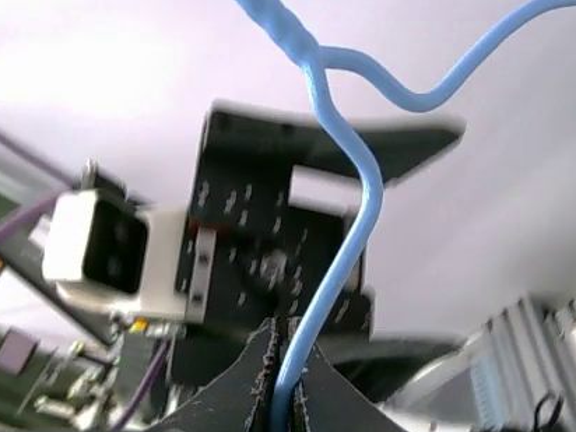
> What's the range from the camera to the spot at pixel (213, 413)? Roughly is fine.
3 inches
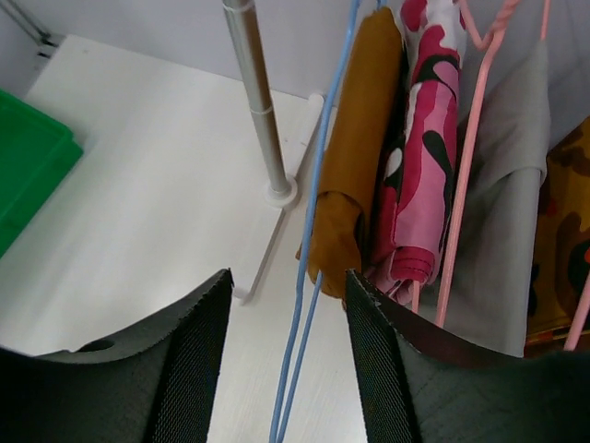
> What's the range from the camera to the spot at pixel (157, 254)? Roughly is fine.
23 inches
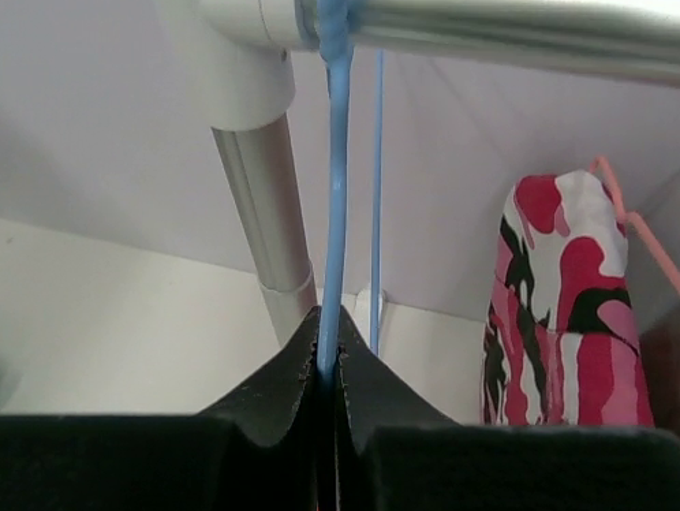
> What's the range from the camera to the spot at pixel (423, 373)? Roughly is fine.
22 inches
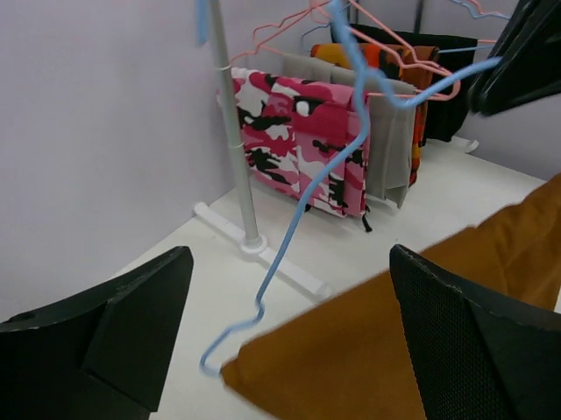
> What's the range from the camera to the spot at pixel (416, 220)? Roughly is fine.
28 inches
